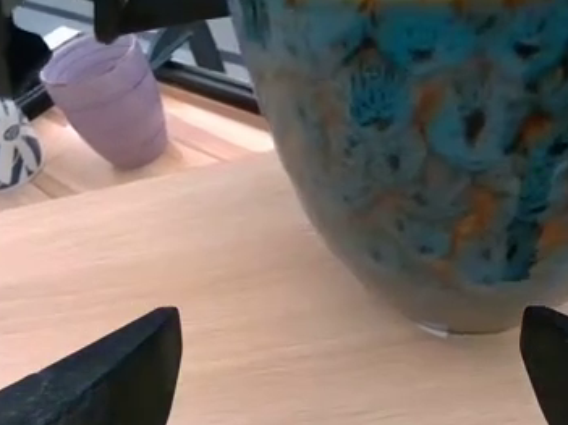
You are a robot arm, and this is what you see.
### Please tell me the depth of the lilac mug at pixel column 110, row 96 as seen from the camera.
45.3cm.

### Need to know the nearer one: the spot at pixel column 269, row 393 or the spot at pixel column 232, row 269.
The spot at pixel column 269, row 393.

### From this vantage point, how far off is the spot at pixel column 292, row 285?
19.0cm.

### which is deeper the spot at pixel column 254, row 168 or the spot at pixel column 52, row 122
The spot at pixel column 52, row 122.

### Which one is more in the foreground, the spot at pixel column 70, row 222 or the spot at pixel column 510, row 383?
The spot at pixel column 510, row 383.

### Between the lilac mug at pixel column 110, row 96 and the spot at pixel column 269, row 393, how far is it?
35.8cm.

